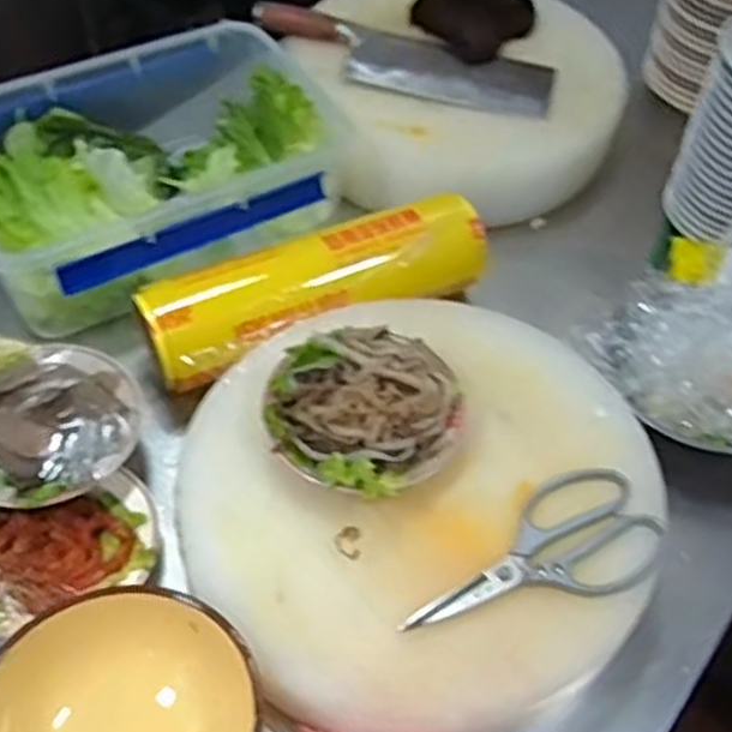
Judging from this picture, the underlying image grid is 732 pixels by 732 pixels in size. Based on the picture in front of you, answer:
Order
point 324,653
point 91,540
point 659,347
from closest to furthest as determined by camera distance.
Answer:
point 324,653 < point 91,540 < point 659,347

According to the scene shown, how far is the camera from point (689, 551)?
683 millimetres

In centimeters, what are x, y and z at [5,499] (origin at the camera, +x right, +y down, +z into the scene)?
(-25.9, 9.7, 63.7)

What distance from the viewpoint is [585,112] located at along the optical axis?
3.093 ft

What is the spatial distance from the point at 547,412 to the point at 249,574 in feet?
0.867

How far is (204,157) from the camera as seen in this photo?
0.931 metres

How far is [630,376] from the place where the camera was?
716 mm

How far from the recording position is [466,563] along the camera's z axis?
60.3 cm

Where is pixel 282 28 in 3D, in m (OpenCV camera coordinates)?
(-0.088, -0.356, 0.969)

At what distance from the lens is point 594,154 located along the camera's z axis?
0.937 meters

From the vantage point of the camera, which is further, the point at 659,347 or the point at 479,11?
the point at 479,11

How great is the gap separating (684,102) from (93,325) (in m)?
0.700

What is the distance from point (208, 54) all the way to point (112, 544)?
0.517 metres

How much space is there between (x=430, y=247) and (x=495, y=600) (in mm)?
334

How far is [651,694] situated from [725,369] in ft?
0.884

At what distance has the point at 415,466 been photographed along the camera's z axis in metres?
0.617

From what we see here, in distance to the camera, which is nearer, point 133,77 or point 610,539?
point 610,539

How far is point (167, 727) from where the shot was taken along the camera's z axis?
1.834 ft

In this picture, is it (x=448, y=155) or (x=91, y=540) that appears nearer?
(x=91, y=540)

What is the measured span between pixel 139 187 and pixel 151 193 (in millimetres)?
13

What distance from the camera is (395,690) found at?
0.546 meters

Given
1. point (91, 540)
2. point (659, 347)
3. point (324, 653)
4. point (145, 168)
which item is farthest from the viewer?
point (145, 168)

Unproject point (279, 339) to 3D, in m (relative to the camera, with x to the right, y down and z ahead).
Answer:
(-0.069, -0.021, 0.710)
